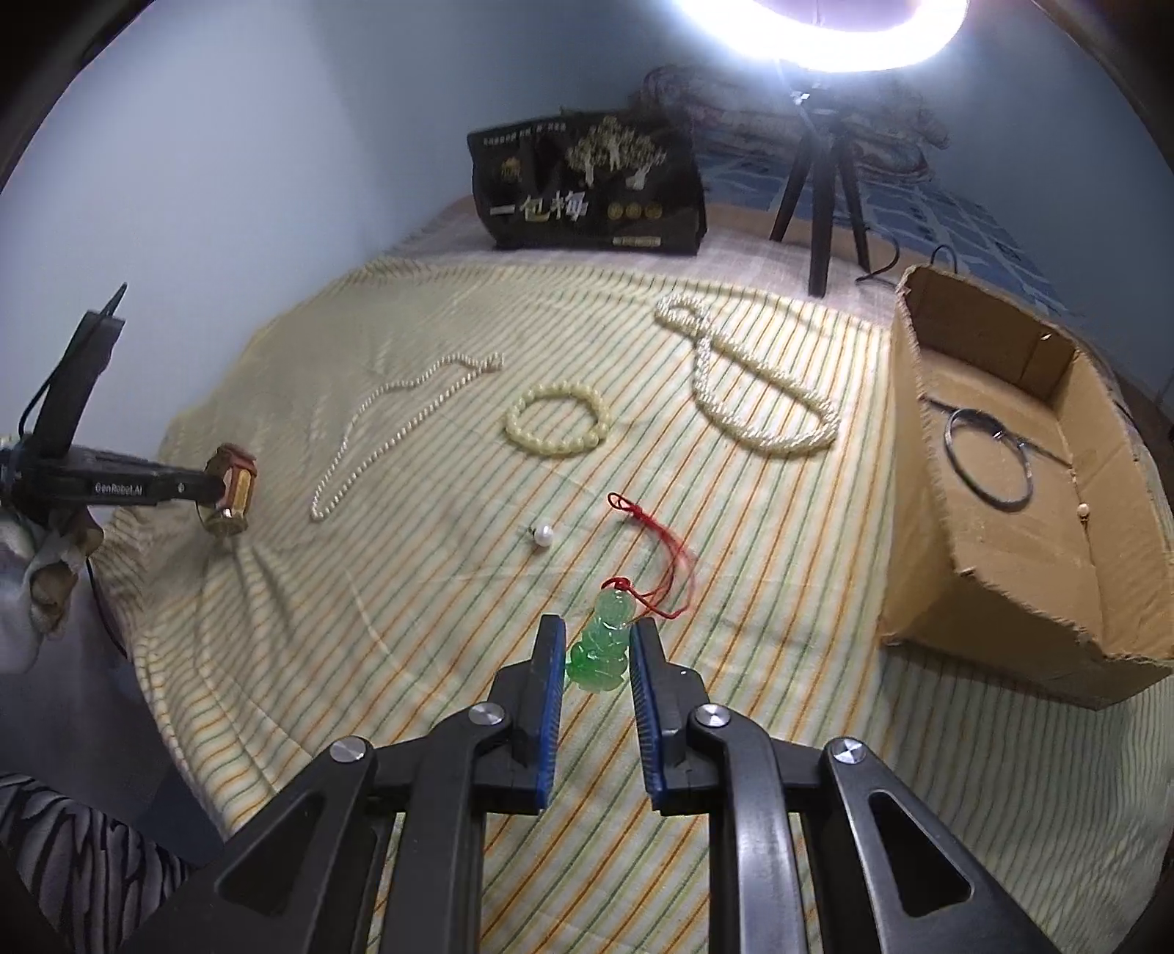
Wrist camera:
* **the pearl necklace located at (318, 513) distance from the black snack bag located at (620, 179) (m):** 0.38
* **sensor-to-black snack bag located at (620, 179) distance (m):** 0.34
